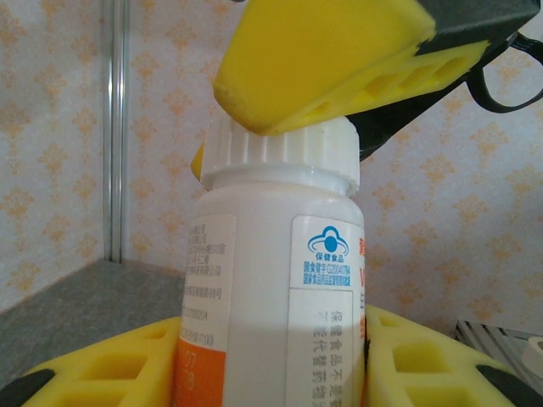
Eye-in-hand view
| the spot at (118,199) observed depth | 707 mm. |
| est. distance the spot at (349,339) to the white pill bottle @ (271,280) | 20 mm. |
